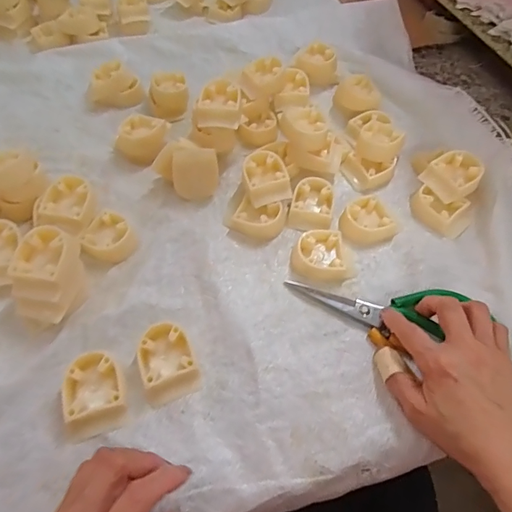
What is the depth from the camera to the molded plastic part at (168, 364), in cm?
33.8
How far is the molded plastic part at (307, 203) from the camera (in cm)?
43.8
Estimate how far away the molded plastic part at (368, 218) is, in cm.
42.3
